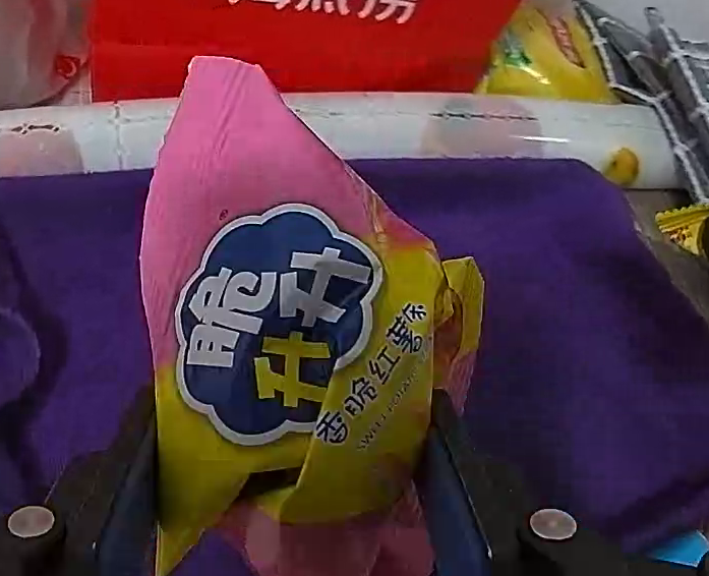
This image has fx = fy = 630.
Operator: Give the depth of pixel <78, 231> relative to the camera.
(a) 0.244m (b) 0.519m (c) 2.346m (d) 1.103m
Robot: (a) 0.244m
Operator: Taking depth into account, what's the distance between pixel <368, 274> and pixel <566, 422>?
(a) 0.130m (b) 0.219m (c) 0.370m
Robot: (b) 0.219m
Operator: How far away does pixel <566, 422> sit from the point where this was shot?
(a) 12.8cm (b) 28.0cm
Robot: (b) 28.0cm
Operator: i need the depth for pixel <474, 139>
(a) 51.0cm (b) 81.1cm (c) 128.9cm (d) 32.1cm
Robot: (d) 32.1cm
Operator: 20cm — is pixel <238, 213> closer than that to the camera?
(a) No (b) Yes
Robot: (b) Yes
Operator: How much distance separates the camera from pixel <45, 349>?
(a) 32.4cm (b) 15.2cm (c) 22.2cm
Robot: (c) 22.2cm
